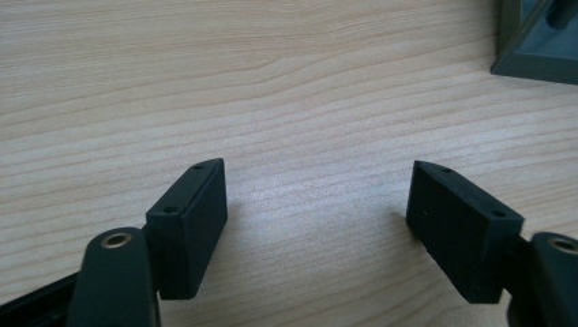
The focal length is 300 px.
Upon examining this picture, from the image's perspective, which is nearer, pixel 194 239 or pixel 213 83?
pixel 194 239

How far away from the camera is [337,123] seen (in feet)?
0.42

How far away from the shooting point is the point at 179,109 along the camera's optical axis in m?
0.13

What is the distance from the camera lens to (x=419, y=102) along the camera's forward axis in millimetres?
136

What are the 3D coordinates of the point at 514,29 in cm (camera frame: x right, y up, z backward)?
(10.7, 6.3, -13.8)

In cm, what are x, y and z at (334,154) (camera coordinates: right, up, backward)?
(1.9, 0.3, -12.2)

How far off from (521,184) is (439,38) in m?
0.09

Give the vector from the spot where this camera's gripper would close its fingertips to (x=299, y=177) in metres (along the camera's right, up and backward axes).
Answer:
(-0.006, 0.001, -0.004)

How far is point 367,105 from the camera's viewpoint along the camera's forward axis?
13.5 centimetres

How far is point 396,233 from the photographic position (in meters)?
0.11

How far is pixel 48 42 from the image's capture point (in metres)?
0.15

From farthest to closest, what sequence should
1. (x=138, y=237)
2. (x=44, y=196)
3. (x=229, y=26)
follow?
(x=229, y=26) → (x=44, y=196) → (x=138, y=237)

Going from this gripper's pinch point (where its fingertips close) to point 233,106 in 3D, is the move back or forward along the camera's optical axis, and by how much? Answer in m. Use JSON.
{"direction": "forward", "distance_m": 0.020}

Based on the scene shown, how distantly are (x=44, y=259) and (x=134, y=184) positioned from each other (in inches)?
1.45

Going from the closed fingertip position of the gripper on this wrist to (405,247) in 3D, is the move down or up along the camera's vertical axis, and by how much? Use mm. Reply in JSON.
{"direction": "down", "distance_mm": 23}

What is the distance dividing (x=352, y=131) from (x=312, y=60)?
0.05m

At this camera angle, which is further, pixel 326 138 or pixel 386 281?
pixel 326 138

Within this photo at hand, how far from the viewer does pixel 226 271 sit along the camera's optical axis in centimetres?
9.9

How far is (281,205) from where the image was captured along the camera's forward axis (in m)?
0.11

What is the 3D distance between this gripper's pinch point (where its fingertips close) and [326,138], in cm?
2.2

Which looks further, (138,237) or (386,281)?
(386,281)

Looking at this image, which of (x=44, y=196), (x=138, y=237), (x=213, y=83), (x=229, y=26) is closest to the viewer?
(x=138, y=237)

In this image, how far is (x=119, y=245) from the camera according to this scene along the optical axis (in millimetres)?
62

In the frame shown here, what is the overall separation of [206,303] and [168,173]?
0.05 metres

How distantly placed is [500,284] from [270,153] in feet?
0.28

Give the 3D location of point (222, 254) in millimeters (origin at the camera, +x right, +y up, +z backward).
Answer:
(-22, -32, -102)

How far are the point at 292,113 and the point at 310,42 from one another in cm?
4.8
